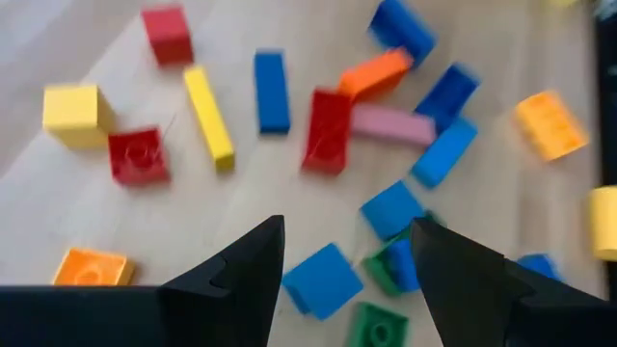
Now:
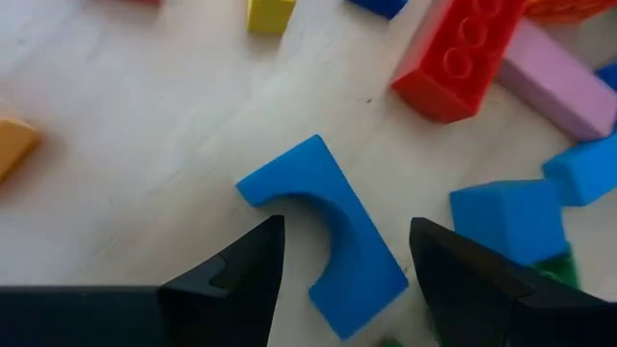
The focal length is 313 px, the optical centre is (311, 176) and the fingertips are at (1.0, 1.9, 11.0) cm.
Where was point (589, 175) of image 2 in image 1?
[433, 166]
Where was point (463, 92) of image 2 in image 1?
[335, 157]
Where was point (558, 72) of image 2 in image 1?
[388, 122]
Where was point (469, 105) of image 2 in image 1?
[340, 162]
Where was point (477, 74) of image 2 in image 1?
[339, 145]
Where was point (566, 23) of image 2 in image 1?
[384, 94]
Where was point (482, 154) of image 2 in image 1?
[369, 180]
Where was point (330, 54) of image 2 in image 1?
[263, 164]
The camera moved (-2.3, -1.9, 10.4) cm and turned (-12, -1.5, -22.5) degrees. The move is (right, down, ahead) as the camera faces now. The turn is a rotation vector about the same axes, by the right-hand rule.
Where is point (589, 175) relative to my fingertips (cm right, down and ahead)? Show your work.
Same point in image 1: (433, 166)
Lens distortion: small
Without the rotation = (433, 166) rotated by (12, 1.5, 22.5) degrees = (451, 151)
Parallax in x = 451 − 589 = -138 px
Pixels from centre = 451 − 311 = 140 px
Depth = (focal length × move right − pixels from centre × move ahead) ÷ parallax = (313 × (-2.3) − 140 × 10.4) ÷ (-138) = (-719.9 − 1456) ÷ (-138) = -2175.9 ÷ (-138) = 15.8 cm
Right of the camera ≈ 14.2 cm
Down from the camera ≈ 0.0 cm
From the fingertips = (right, down, depth) − fingertips = (14.2, 0.0, 15.8) − (1.0, 1.9, 11.0) = (13.2, -1.9, 4.8) cm
Would the fingertips close on that exact spot? no
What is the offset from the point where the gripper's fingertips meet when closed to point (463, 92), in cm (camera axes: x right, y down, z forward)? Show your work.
Same point in image 1: (335, 157)
Lens distortion: small
Without the rotation = (335, 157) rotated by (12, 1.5, 22.5) degrees = (363, 104)
Parallax in x = 363 − 463 = -100 px
Pixels from centre = 363 − 311 = 52 px
Depth = (focal length × move right − pixels from centre × move ahead) ÷ parallax = (313 × (-2.3) − 52 × 10.4) ÷ (-100) = (-719.9 − 540.8) ÷ (-100) = -1260.7 ÷ (-100) = 12.6 cm
Right of the camera = (x − centre x) × depth ÷ focal length = (463 − 311) × 12.6 ÷ 313 = 6.1 cm
Down from the camera = (y − centre y) × depth ÷ focal length = (92 − 176) × 12.6 ÷ 313 = -3.4 cm
From the fingertips = (right, down, depth) − fingertips = (6.1, -3.4, 12.6) − (1.0, 1.9, 11.0) = (5.1, -5.3, 1.6) cm
Would the fingertips close on that exact spot? no
